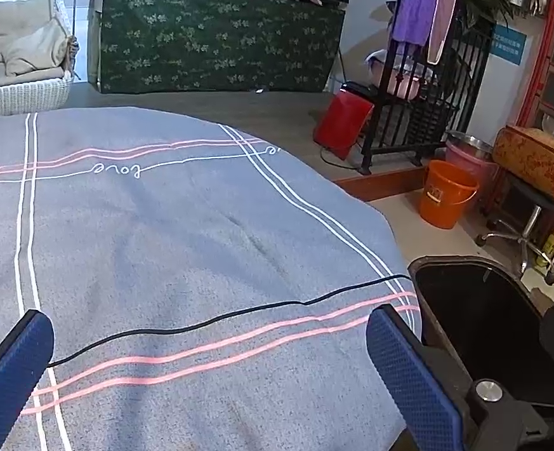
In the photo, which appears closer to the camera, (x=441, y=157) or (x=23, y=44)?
(x=23, y=44)

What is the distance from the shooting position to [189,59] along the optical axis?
7.586 ft

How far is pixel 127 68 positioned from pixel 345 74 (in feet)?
5.651

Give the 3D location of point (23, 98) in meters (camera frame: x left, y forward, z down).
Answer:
(0.925, 1.159, -0.466)

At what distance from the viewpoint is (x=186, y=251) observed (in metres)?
0.342

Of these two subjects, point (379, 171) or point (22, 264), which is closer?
point (22, 264)

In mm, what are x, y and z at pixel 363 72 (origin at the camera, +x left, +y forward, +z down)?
(-708, 2816, -1166)

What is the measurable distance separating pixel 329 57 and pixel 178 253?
2.991 metres

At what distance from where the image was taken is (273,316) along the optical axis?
11.46 inches

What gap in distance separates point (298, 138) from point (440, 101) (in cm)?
90.4

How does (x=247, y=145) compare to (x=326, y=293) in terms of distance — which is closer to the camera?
(x=326, y=293)

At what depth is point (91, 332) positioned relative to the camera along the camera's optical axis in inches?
9.48

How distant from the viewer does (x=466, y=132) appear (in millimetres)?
2319

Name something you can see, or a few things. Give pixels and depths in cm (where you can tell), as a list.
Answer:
- thin black cable (146, 331)
- bed (82, 231): 33.0 cm

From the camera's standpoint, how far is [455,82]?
2.199 m

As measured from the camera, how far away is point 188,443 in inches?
7.59

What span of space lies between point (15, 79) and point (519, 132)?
2.127 meters

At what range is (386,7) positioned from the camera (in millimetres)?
2517
